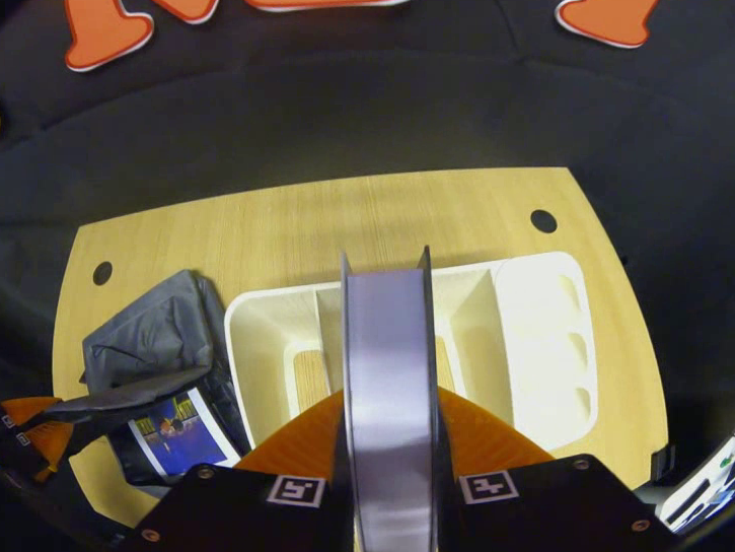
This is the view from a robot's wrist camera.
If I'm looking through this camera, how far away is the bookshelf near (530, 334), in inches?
10.9 in.
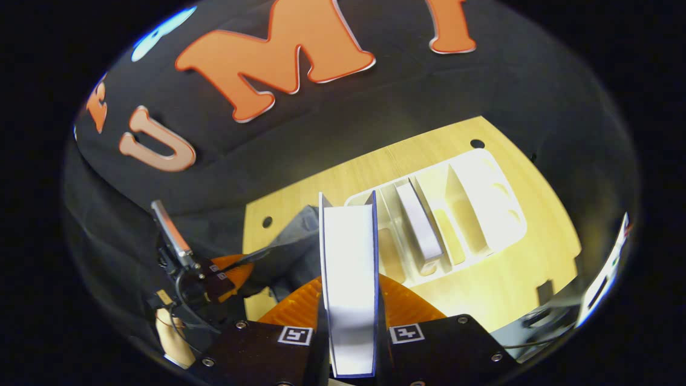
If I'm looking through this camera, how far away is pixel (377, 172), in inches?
26.5 in.
